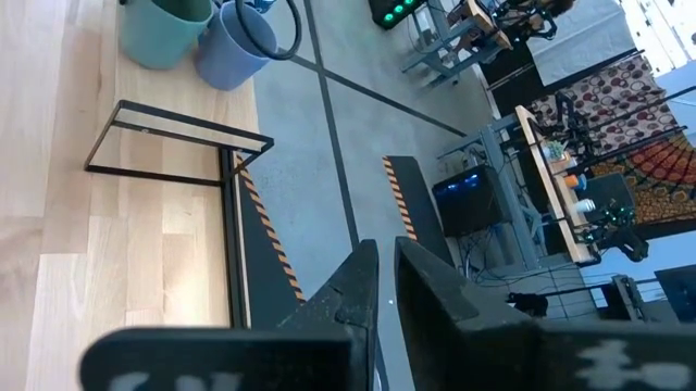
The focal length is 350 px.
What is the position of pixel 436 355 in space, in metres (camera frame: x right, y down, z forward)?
(0.018, 0.032, 0.069)

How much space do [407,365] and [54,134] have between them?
2.054 meters

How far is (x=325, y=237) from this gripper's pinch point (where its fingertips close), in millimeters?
1861

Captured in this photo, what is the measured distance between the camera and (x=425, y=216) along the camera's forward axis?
2778mm

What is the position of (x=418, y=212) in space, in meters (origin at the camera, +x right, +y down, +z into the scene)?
(0.554, 0.145, 2.719)

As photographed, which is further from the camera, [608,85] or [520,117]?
[608,85]

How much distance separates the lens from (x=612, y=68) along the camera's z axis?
4.267 m

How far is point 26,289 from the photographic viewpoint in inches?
16.25

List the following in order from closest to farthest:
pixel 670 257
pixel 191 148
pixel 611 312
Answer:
pixel 191 148 → pixel 611 312 → pixel 670 257

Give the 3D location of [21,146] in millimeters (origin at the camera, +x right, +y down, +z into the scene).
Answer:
(-423, -62, 456)

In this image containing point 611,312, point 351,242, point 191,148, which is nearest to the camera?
point 191,148

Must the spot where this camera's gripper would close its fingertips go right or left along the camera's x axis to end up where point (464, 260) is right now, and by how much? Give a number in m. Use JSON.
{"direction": "right", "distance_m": 0.978}

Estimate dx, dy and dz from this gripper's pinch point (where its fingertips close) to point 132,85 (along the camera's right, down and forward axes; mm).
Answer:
(-276, -153, 326)

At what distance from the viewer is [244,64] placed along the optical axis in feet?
1.578

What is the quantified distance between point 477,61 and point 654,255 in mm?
2367

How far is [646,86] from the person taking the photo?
4.065m

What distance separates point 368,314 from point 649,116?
17.200 feet

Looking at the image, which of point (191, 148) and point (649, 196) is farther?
point (649, 196)

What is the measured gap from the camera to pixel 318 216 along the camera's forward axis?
196.5 centimetres

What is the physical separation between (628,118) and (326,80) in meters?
3.783

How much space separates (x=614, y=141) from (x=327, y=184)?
3.923 metres

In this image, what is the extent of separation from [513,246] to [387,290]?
138.5cm

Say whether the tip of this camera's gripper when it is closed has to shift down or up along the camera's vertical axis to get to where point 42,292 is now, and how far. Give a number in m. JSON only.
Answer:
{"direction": "down", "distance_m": 0.102}

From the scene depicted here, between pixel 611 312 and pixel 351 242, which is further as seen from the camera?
pixel 611 312

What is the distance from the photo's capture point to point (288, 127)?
6.725 feet

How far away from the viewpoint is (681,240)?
293.2 centimetres

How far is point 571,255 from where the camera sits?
2402 mm
